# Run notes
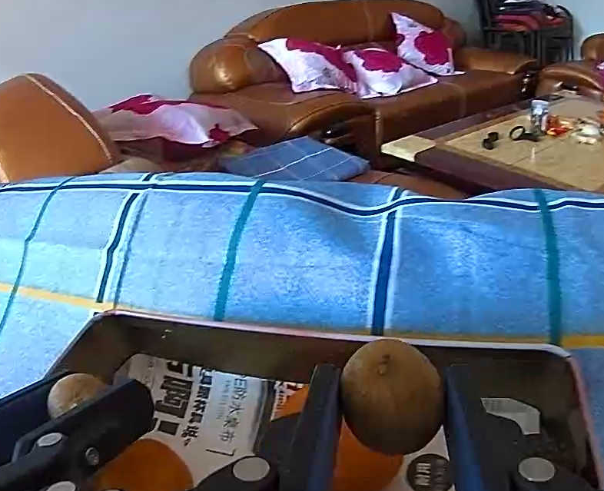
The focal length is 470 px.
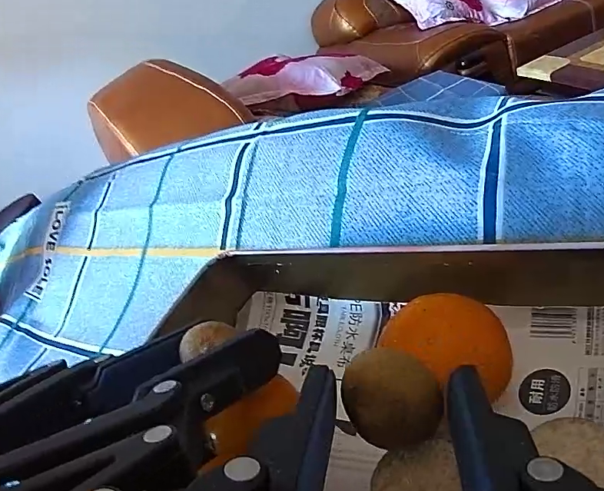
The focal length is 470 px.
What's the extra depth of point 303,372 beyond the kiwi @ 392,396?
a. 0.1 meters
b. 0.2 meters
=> a
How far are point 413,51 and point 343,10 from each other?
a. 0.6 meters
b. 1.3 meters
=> a
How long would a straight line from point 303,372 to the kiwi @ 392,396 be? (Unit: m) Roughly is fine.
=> 0.1 meters
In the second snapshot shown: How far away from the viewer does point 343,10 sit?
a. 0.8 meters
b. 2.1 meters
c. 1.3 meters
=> b
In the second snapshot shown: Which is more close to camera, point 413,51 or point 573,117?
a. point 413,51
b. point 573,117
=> b
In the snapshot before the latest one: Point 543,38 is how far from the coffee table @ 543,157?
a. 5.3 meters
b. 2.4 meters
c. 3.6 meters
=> b
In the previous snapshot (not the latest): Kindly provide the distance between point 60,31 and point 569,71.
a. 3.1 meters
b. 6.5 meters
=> a
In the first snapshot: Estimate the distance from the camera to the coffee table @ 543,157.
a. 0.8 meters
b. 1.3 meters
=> b
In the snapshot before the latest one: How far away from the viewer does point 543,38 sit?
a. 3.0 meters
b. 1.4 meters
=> a
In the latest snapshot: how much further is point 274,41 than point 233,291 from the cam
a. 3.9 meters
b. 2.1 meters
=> b
